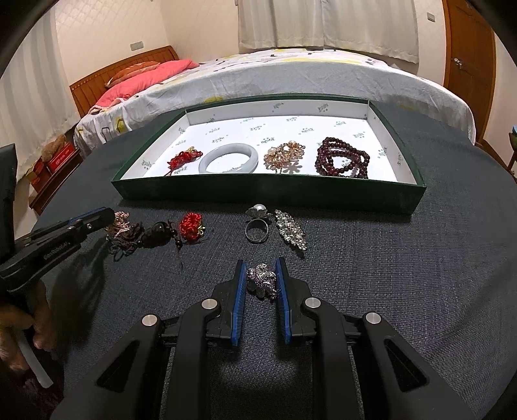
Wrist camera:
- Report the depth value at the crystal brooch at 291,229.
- 0.14 m.
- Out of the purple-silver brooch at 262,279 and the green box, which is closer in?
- The purple-silver brooch.
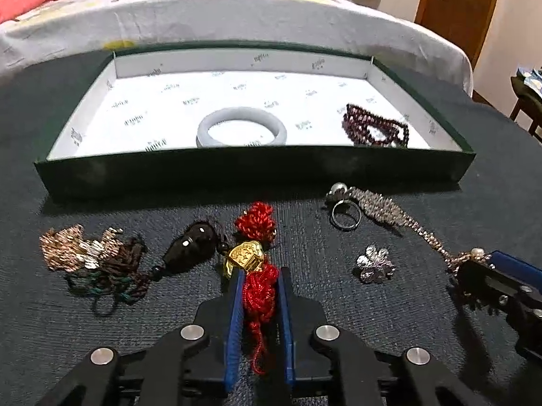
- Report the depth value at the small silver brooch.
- 0.14 m.
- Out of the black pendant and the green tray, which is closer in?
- The black pendant.
